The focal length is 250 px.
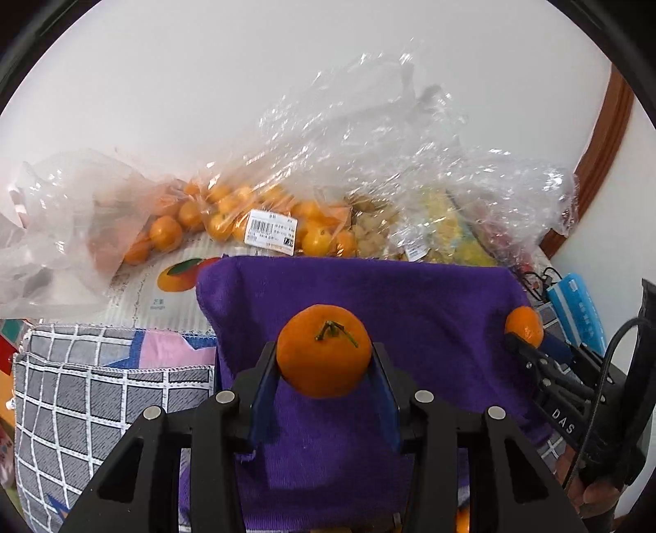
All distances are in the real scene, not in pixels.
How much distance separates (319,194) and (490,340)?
24.9 centimetres

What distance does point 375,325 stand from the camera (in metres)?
0.227

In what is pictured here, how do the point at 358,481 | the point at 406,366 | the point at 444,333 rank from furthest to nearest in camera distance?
the point at 444,333 > the point at 406,366 > the point at 358,481

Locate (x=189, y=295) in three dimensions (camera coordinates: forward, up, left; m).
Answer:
(0.218, -0.010, 0.128)

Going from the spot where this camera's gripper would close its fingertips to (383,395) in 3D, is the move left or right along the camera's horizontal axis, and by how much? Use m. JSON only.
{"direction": "right", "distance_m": 0.021}

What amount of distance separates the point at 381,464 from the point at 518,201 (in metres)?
0.304

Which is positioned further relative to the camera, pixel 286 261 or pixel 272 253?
pixel 272 253

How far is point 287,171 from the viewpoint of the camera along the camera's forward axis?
235 millimetres

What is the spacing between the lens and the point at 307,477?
0.140m

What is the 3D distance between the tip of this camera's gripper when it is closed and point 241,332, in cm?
8.3

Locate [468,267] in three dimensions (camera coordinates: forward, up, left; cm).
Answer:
(25.4, 1.9, -16.6)

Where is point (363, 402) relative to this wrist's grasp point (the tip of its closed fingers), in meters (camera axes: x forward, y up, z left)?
(0.052, -0.057, -0.031)

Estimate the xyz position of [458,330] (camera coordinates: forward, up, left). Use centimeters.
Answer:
(23.6, -4.8, -14.2)

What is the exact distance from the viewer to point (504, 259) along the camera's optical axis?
0.919 feet

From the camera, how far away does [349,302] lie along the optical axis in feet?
0.767

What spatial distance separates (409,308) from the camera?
0.800 feet

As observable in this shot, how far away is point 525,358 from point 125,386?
0.322 meters

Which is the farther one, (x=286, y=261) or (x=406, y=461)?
(x=286, y=261)

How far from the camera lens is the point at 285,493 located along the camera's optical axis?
0.129 metres

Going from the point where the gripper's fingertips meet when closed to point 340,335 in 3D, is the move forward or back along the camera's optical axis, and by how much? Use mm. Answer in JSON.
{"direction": "back", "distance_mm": 34}

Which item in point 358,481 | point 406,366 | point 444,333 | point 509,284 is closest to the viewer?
point 358,481

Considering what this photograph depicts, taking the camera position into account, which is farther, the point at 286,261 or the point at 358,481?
the point at 286,261

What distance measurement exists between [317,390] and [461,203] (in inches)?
10.75

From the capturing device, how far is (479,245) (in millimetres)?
276

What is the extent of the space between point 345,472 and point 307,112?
0.301m

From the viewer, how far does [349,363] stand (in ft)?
0.309

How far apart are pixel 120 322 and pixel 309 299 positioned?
18.8cm
